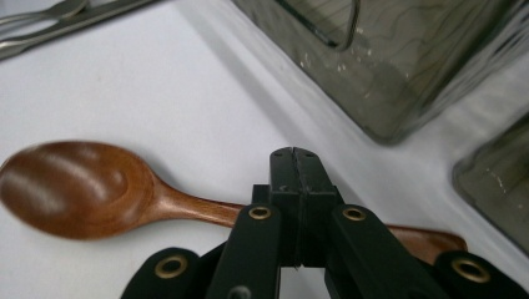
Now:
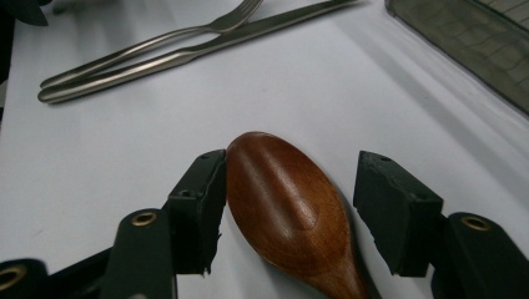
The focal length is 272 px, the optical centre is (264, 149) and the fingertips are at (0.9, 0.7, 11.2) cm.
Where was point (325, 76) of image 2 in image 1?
[159, 61]
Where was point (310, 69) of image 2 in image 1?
[146, 54]
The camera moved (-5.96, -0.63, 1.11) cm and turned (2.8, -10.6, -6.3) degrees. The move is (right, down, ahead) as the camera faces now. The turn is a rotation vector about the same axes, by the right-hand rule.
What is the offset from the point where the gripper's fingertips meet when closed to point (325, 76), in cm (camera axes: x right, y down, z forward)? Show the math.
Match in image 1: (159, 61)
Lens distortion: small
With the camera's turn undone = (159, 61) rotated by (-2.8, 10.6, 6.3) degrees = (223, 72)
Disparity in x = 223 - 325 = -102 px
Pixels from centre = 223 - 264 = -41 px
Depth = (focal length * move right - pixels from centre * move ahead) / disparity = (272 * (-5.96) - (-41) * 1.11) / (-102) = (-1621.12 - (-45.51)) / (-102) = -1575.61 / (-102) = 15.4 cm
Right of the camera = (x - centre x) * depth / focal length = (325 - 264) * 15.4 / 272 = 3.5 cm
Down from the camera = (y - centre y) * depth / focal length = (76 - 149) * 15.4 / 272 = -4.1 cm
Offset = (right, down, depth) - fingertips = (3.5, -4.1, 15.4) - (0.9, 0.7, 11.2) = (2.6, -4.8, 4.2) cm
Between the fingers? no
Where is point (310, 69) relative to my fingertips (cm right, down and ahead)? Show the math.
Match in image 1: (146, 54)
Lens distortion: small
With the camera's turn undone = (146, 54) rotated by (-2.8, 10.6, 6.3) degrees = (213, 65)
Disparity in x = 213 - 310 = -97 px
Pixels from centre = 213 - 264 = -51 px
Depth = (focal length * move right - pixels from centre * move ahead) / disparity = (272 * (-5.96) - (-51) * 1.11) / (-97) = (-1621.12 - (-56.61)) / (-97) = -1564.51 / (-97) = 16.1 cm
Right of the camera = (x - centre x) * depth / focal length = (310 - 264) * 16.1 / 272 = 2.7 cm
Down from the camera = (y - centre y) * depth / focal length = (69 - 149) * 16.1 / 272 = -4.7 cm
Offset = (right, down, depth) - fingertips = (2.7, -4.7, 16.1) - (0.9, 0.7, 11.2) = (1.8, -5.4, 4.9) cm
Between the fingers? no
